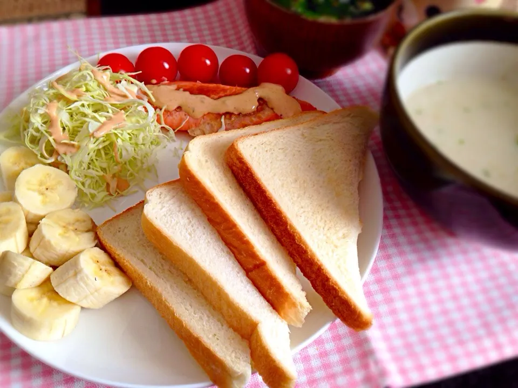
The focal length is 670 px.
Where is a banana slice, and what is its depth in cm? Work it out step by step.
Location: (90, 279)
Edges: (50, 278), (130, 280)
Size in the image = √((130 − 50)² + (280 − 278)²) = 80 px
True size ≈ 3.9 cm
Distance from the camera = focal length × true size / size in the image = 670 × 3.9 / 80 = 32.7 cm
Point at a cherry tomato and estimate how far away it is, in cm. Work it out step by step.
Location: (156, 66)
Edges: (135, 66), (176, 65)
Size in the image = √((176 − 135)² + (66 − 65)²) = 41 px
True size ≈ 2.6 cm
Distance from the camera = focal length × true size / size in the image = 670 × 2.6 / 41 = 42.5 cm
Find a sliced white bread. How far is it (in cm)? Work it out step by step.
Location: (313, 199)
Edges: (293, 126), (350, 326)
Size in the image = √((350 − 293)² + (326 − 126)²) = 208 px
True size ≈ 11.2 cm
Distance from the camera = focal length × true size / size in the image = 670 × 11.2 / 208 = 36.1 cm
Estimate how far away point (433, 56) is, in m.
0.303
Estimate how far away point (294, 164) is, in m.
0.369
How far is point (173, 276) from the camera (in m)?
0.348
